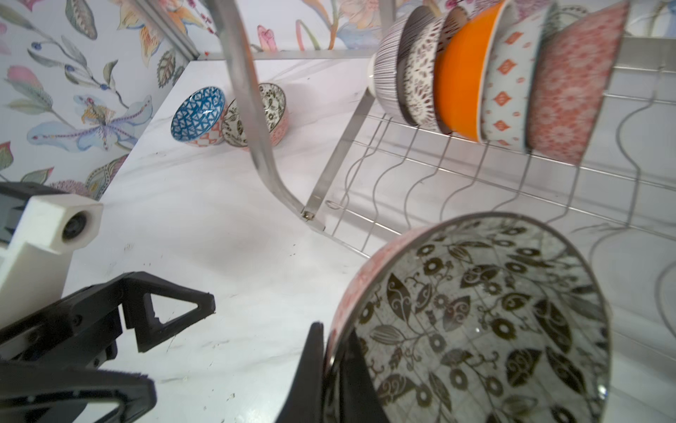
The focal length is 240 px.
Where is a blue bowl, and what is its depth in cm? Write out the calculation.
Pixel: (200, 110)
Edge pixels: (175, 139), (220, 89)
Size in the image = sqrt((220 - 175)^2 + (139 - 89)^2) = 67 px
Physical size ≈ 11.9 cm
Depth = focal length * physical size / size in the image = 240 * 11.9 / 67 = 42.6 cm
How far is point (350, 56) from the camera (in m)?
0.46
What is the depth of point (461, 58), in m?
0.20
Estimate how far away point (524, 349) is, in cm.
11.3
